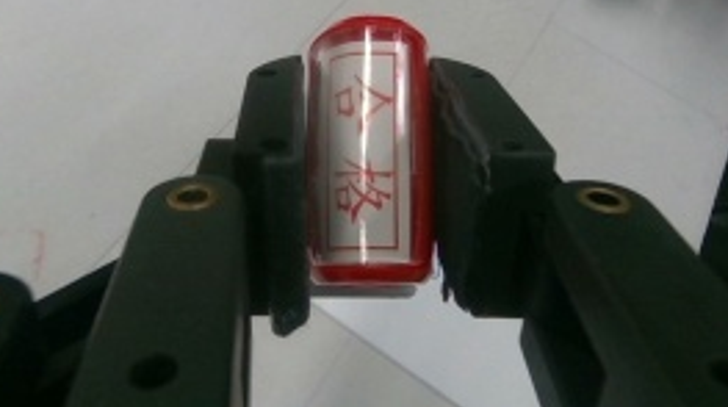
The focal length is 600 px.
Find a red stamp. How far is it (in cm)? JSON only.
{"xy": [369, 156], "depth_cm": 10.4}
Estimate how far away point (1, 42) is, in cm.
26.4
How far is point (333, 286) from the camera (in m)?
0.10
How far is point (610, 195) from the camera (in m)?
0.08
